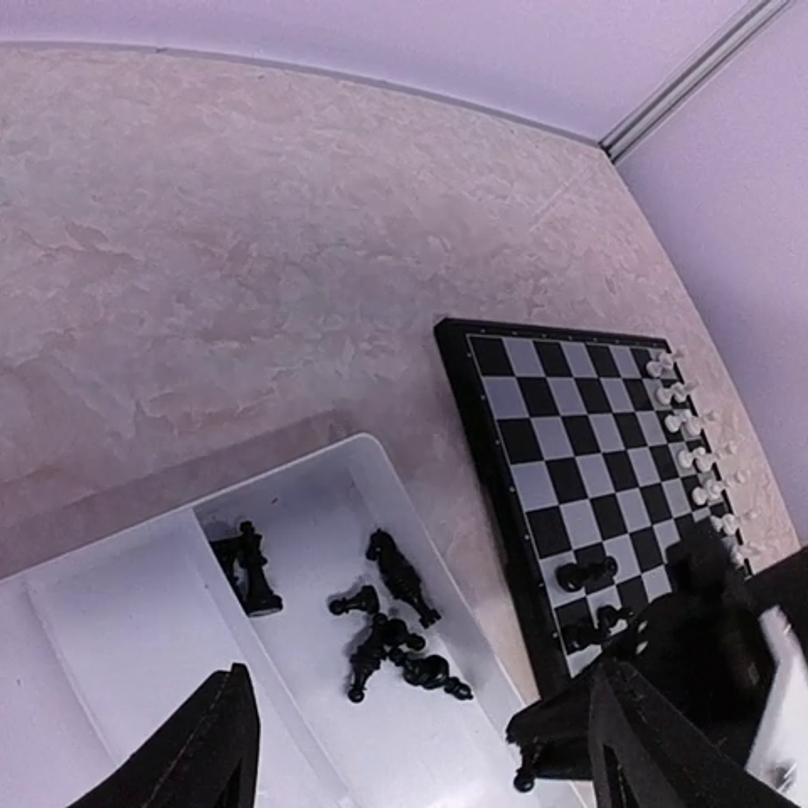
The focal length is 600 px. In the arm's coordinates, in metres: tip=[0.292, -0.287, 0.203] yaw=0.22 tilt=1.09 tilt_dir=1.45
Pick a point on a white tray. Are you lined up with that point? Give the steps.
White tray: at (21, 689)
Going straight down, the gripper lands at: (198, 705)
Gap right in the image ≈ -0.081 m
Gap up in the image ≈ -0.006 m (as if seen from straight overhead; perspective puts the point's pixel above the landing spot)
Image right, in the arm's axes = (cos(yaw), sin(yaw)) = (cos(0.22), sin(0.22)) = (0.976, 0.218)
Image up, in the arm's axes = (-sin(yaw), cos(yaw)) = (-0.218, 0.976)
Move = gap right × image right + gap up × image up = -0.081 × (0.976, 0.218) + (-0.006) × (-0.218, 0.976) = (-0.078, -0.024) m
New position = tip + move = (0.292, -0.287) + (-0.078, -0.024) = (0.214, -0.311) m
Length of the move = √((-0.078)² + (-0.024)²) = 0.082 m
Lined up (within 0.02 m)? 0.082 ≥ 0.02, so no
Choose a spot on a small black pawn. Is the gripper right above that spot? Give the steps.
Small black pawn: at (574, 576)
Going straight down, the gripper lands at: (198, 705)
Gap right in the image ≈ 0.214 m
Gap up in the image ≈ 0.081 m
Image right, in the arm's axes = (cos(yaw), sin(yaw)) = (cos(0.22), sin(0.22)) = (0.976, 0.218)
Image up, in the arm's axes = (-sin(yaw), cos(yaw)) = (-0.218, 0.976)
Move = gap right × image right + gap up × image up = 0.214 × (0.976, 0.218) + 0.081 × (-0.218, 0.976) = (0.191, 0.126) m
New position = tip + move = (0.292, -0.287) + (0.191, 0.126) = (0.483, -0.161) m
Length of the move = √(0.191² + 0.126²) = 0.229 m
Lined up (within 0.02 m)? 0.229 ≥ 0.02, so no
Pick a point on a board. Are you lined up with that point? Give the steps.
Board: at (574, 446)
Going straight down, the gripper lands at: (198, 705)
Gap right in the image ≈ 0.237 m
Gap up in the image ≈ 0.180 m
Image right, in the arm's axes = (cos(yaw), sin(yaw)) = (cos(0.22), sin(0.22)) = (0.976, 0.218)
Image up, in the arm's axes = (-sin(yaw), cos(yaw)) = (-0.218, 0.976)
Move = gap right × image right + gap up × image up = 0.237 × (0.976, 0.218) + 0.180 × (-0.218, 0.976) = (0.192, 0.227) m
New position = tip + move = (0.292, -0.287) + (0.192, 0.227) = (0.484, -0.060) m
Length of the move = √(0.192² + 0.227²) = 0.297 m
Lined up (within 0.02 m)? 0.297 ≥ 0.02, so no
